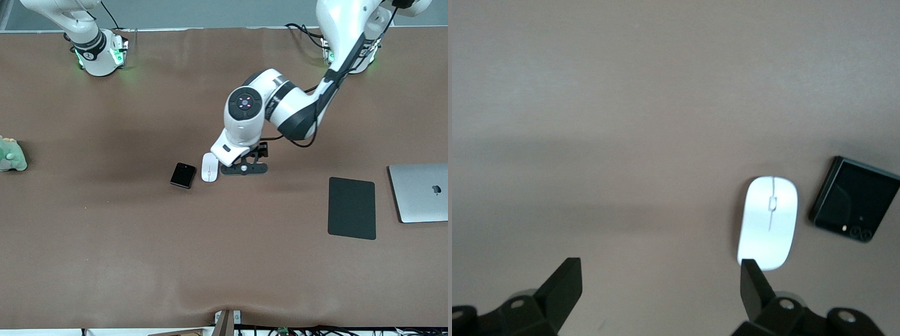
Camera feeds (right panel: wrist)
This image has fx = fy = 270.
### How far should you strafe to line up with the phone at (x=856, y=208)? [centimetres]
20.7 to the right

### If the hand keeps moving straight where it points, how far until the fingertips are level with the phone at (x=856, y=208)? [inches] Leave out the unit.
5.2

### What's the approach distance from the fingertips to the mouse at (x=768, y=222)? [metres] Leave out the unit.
0.127

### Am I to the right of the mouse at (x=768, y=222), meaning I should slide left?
no

